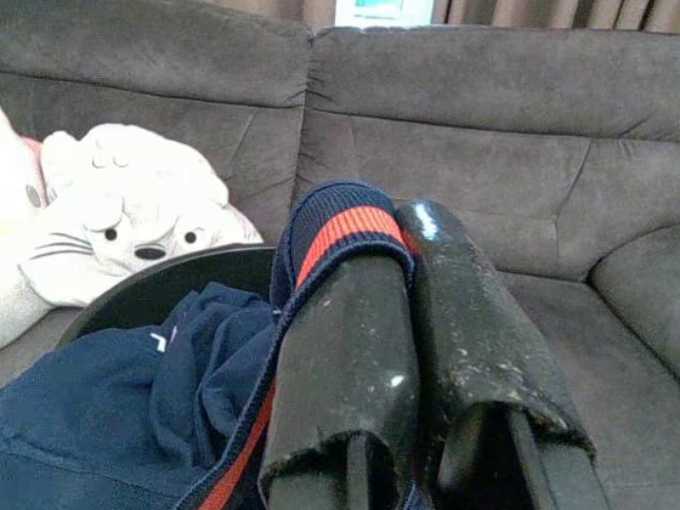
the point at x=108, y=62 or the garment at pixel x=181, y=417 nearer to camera The garment at pixel x=181, y=417
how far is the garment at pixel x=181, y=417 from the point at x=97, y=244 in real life About 22.0 inches
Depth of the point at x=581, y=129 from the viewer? About 40.0 inches
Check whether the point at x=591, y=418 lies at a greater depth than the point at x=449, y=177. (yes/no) No
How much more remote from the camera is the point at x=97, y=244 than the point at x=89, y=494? About 20.3 inches
